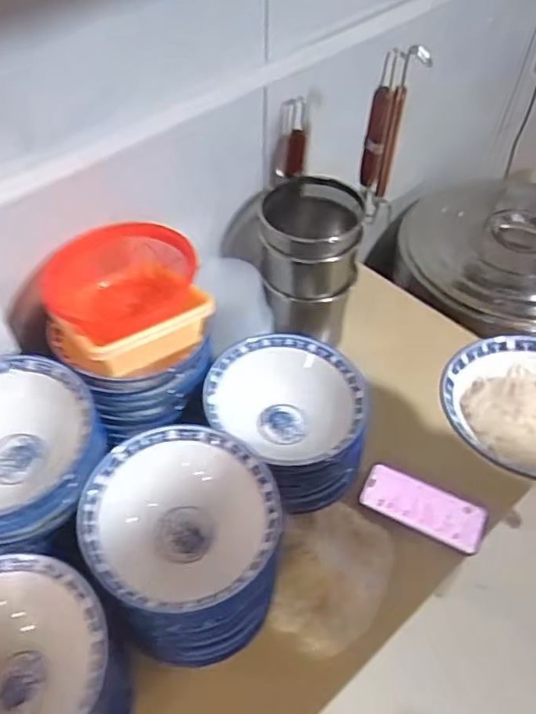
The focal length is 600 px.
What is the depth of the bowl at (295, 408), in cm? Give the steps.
Opposite edges: (203, 400), (366, 400)
Real size parallel to the image plane: about 21.1 cm
Apparent size = 366 - 203 = 163 px
Depth = focal length * real size / apparent size = 600 * 21.1 / 163 = 77.7 cm
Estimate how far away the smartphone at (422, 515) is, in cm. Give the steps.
Opposite edges: (365, 480), (482, 535)
Real size parallel to the image plane: about 18.5 cm
Apparent size = sqrt((482 - 365)^2 + (535 - 480)^2) = 129 px
Depth = focal length * real size / apparent size = 600 * 18.5 / 129 = 86.0 cm
